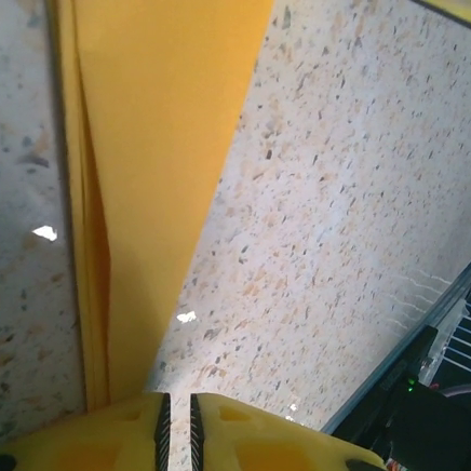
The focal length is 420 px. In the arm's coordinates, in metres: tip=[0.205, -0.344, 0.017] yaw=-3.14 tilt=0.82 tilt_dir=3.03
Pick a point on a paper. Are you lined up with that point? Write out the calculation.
Paper: at (156, 70)
Where the gripper would land if lowered vertically: (158, 396)
Offset right in the image: about -0.001 m
Offset up in the image: about 0.069 m
Image right, in the arm's axes = (cos(yaw), sin(yaw)) = (cos(-3.14), sin(-3.14)) = (-1.000, -0.002)
Image up, in the arm's axes = (-sin(yaw), cos(yaw)) = (0.002, -1.000)
Move = offset right * image right + offset up * image up = -0.001 * (-1.000, -0.002) + 0.069 * (0.002, -1.000) = (0.001, -0.069) m
Target = tip + move = (0.205, -0.344) + (0.001, -0.069) = (0.206, -0.413) m
Length of the move = sqrt(0.001^2 + (-0.069)^2) = 0.069 m
Lined up (within 0.02 m)? 0.069 >= 0.02, so no
